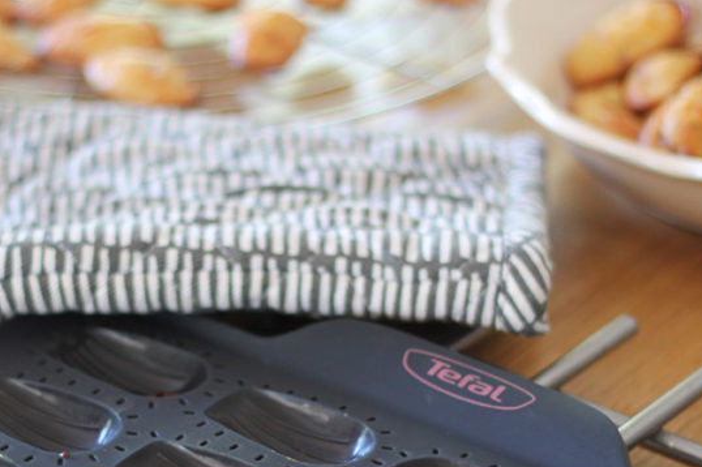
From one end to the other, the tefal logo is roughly 1.3 inches.
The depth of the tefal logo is 20.2 inches.
